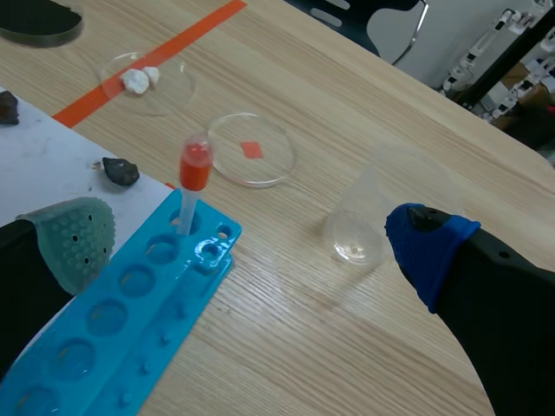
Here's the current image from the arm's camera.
(1) Find the distance between pixel (164, 223) and the camera. Use mm.
Solution: about 200 millimeters
(2) What's farther from the viewpoint: the red square or pixel (69, 233)? Answer "NOT_FOUND" if you can't see it.
Solution: the red square
(3) What's the distance to the blue rack @ (114, 320) from the camera position (mm)? Answer "NOT_FOUND" if you can't see it.
Solution: about 167 millimeters
